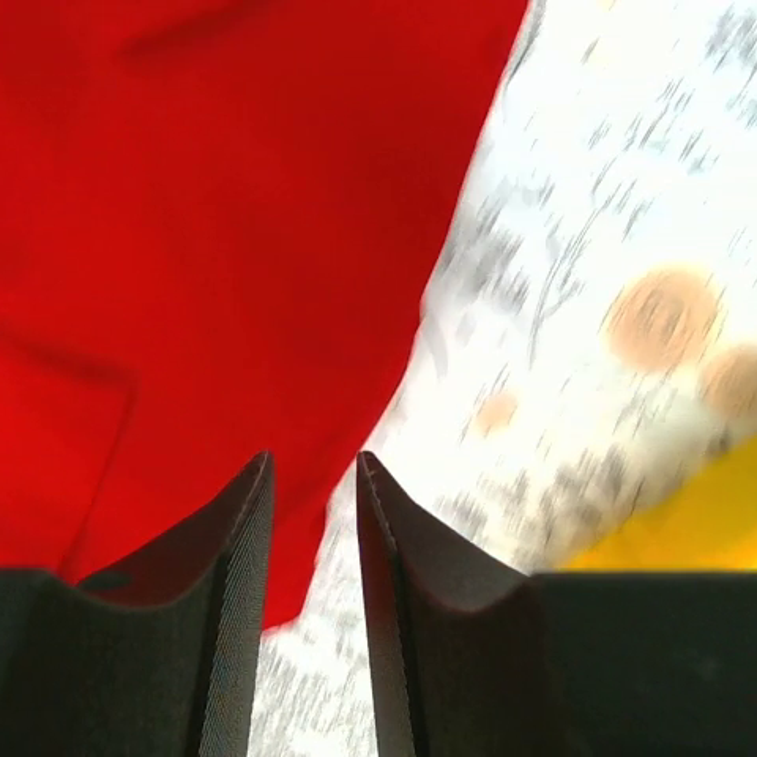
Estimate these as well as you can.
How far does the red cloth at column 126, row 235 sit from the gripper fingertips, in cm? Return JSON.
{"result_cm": 11.8}
